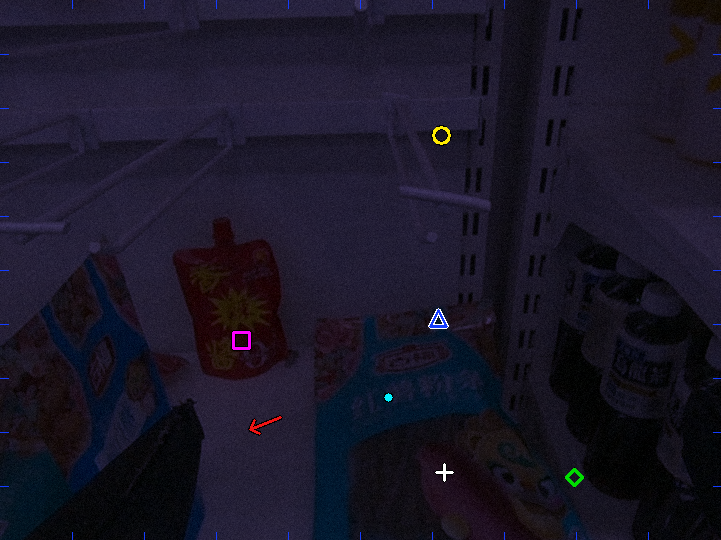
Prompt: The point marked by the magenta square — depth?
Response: 61.0 centimeters.

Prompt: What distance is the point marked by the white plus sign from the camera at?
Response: 43.3 centimeters.

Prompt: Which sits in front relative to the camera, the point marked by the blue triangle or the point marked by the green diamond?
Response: The point marked by the green diamond.

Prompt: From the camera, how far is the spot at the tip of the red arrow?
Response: 55.6 centimeters.

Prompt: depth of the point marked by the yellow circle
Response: 57.3 centimeters.

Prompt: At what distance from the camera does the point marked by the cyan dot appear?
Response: 52.8 centimeters.

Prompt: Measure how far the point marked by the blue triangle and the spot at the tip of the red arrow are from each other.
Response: 23.5 centimeters.

